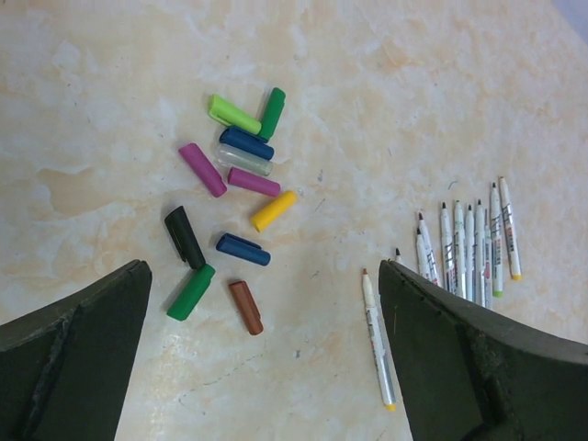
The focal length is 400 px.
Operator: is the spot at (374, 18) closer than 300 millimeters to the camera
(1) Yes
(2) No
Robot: (2) No
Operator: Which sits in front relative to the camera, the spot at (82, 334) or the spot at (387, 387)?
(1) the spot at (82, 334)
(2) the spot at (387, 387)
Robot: (1) the spot at (82, 334)
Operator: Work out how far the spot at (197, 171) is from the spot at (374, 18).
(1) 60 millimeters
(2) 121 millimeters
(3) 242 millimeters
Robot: (3) 242 millimeters
